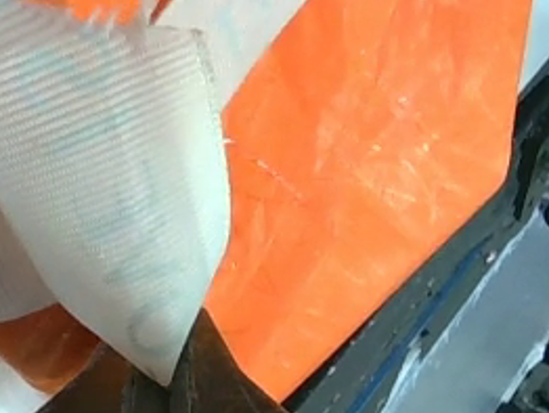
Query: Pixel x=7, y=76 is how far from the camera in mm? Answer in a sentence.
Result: Pixel x=7, y=76 appears at a camera distance of 82 mm.
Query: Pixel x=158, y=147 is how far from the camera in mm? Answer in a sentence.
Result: Pixel x=158, y=147 appears at a camera distance of 93 mm.
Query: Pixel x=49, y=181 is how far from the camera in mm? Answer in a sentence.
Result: Pixel x=49, y=181 appears at a camera distance of 89 mm.
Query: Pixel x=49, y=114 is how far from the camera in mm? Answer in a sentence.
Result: Pixel x=49, y=114 appears at a camera distance of 85 mm.
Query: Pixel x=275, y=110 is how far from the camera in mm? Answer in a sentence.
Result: Pixel x=275, y=110 appears at a camera distance of 155 mm.
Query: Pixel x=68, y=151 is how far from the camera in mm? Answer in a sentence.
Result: Pixel x=68, y=151 appears at a camera distance of 88 mm.
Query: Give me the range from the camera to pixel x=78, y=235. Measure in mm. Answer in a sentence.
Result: The range from the camera to pixel x=78, y=235 is 93 mm.
